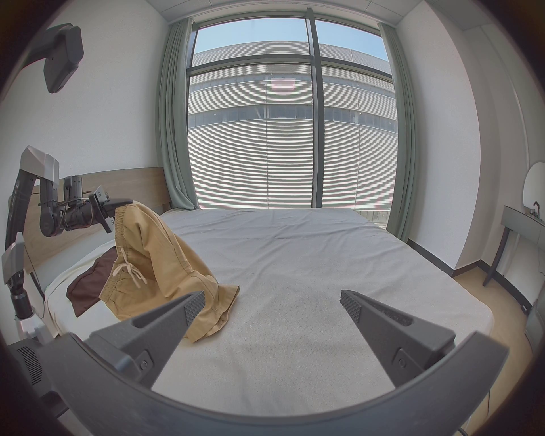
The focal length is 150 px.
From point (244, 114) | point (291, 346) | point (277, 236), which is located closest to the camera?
point (291, 346)

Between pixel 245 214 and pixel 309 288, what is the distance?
3.110 ft

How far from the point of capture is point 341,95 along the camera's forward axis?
1160mm

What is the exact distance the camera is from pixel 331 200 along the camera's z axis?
4.816 ft

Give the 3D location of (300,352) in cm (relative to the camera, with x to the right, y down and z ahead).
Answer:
(6.2, 29.5, 25.1)

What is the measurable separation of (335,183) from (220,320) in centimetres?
147.8

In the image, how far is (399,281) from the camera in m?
0.411

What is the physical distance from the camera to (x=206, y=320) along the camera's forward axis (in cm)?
30.0

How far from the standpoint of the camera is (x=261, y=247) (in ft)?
2.367

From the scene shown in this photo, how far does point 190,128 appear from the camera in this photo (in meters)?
1.321

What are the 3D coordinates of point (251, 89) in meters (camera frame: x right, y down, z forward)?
(-0.218, -1.358, 1.236)

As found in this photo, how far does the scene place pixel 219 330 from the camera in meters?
0.304

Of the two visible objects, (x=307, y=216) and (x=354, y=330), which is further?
(x=307, y=216)

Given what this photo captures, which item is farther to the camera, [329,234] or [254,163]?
[254,163]

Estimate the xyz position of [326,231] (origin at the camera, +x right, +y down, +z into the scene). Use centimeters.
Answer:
(34.2, 8.2, 89.3)

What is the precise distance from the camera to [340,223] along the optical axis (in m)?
1.014

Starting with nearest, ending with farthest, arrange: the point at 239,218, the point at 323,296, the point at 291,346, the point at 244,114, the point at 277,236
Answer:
the point at 291,346
the point at 323,296
the point at 277,236
the point at 239,218
the point at 244,114

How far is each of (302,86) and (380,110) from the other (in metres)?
0.903

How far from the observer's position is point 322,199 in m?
1.464

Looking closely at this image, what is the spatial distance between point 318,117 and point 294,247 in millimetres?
1264

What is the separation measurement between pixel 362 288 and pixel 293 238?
45.7 cm

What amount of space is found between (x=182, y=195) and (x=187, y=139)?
573 mm

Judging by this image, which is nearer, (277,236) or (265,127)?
(277,236)
